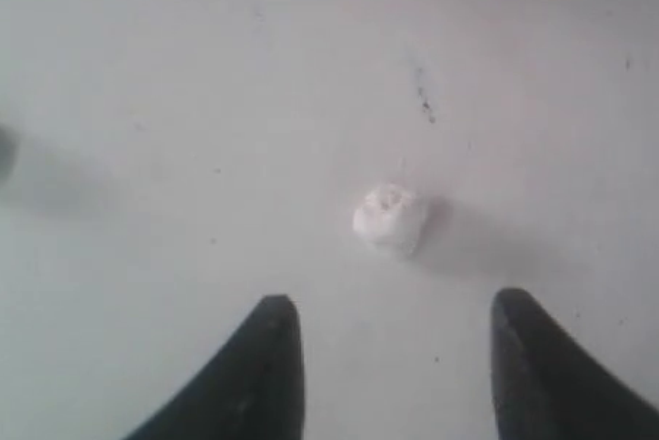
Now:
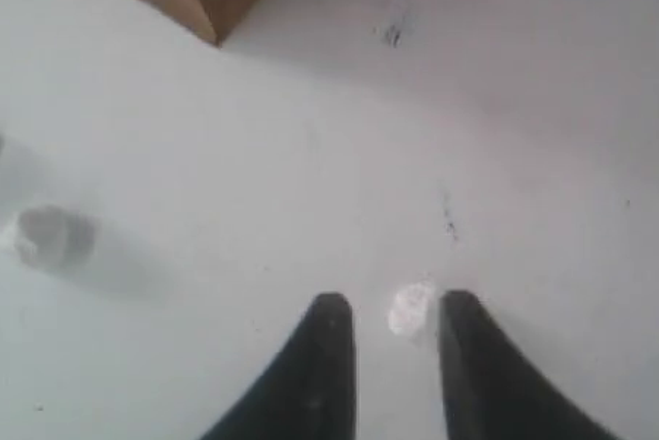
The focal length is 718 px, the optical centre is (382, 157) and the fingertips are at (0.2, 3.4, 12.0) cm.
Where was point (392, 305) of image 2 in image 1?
[361, 206]
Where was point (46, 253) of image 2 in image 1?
out of view
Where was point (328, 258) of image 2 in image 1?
[284, 157]
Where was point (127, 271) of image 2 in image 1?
[55, 184]
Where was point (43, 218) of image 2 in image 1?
out of view
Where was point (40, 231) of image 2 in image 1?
out of view
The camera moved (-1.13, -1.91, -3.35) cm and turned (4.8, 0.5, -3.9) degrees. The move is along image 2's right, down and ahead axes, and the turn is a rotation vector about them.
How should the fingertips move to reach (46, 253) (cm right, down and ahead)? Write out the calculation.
In image 1: out of view, so can't triangulate
Estimated depth ≈ 22.4 cm
Right of the camera = (x - centre x) × depth / focal length = (46 - 382) × 22.4 / 718 = -10.5 cm
Down from the camera = (y - centre y) × depth / focal length = (253 - 157) × 22.4 / 718 = 3.0 cm
From the fingertips = (right, down, depth) - fingertips = (-10.5, 3.0, 22.4) - (0.2, 3.4, 12.0) = (-10.7, -0.4, 10.4) cm
If I closed now, would that point be between the fingertips? no
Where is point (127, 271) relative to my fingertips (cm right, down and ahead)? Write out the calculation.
In image 1: (55, 184)
Lens distortion: small
Without the rotation = (55, 184) rotated by (-4.8, -0.5, 3.9) degrees = (42, 222)
Disparity in x = 42 - 127 = -85 px
Pixels from centre = 42 - 382 = -340 px
Depth = (focal length × move right - pixels from centre × move ahead) / disparity = (718 × (-1.13) - (-340) × (-3.35)) / (-85) = (-811.34 - 1139) / (-85) = -1950.34 / (-85) = 22.9 cm
Right of the camera = (x - centre x) × depth / focal length = (127 - 382) × 22.9 / 718 = -8.1 cm
Down from the camera = (y - centre y) × depth / focal length = (271 - 157) × 22.9 / 718 = 3.6 cm
From the fingertips = (right, down, depth) - fingertips = (-8.1, 3.6, 22.9) - (0.2, 3.4, 12.0) = (-8.3, 0.2, 10.9) cm
If I closed now, would that point be between the fingertips? no
